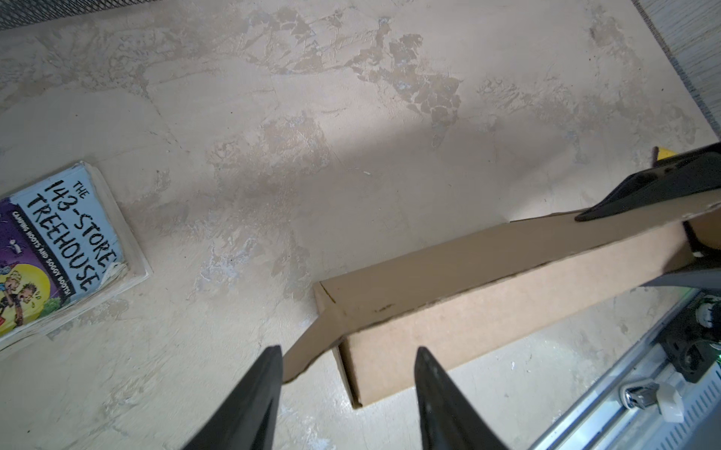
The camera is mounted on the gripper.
How big is the sideways gap from the hand to the colourful book at pixel (58, 253), and which way? -> Lining my fingers up with the colourful book at pixel (58, 253) takes a sideways move of 267 mm left.
if the hand moves 100 mm straight ahead, does it still fall short of the colourful book at pixel (58, 253)
(yes/no) -> Yes
